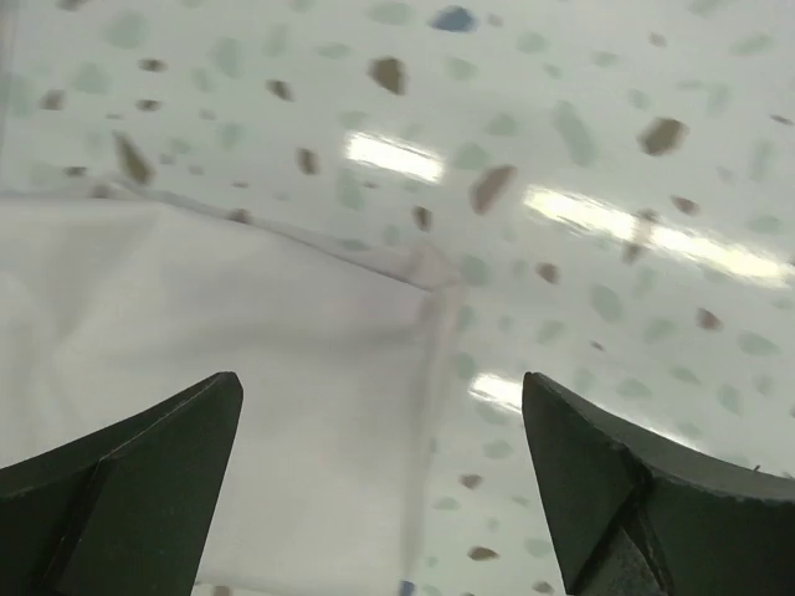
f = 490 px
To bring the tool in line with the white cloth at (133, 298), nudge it left.
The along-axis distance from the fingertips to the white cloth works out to 0.112 meters.
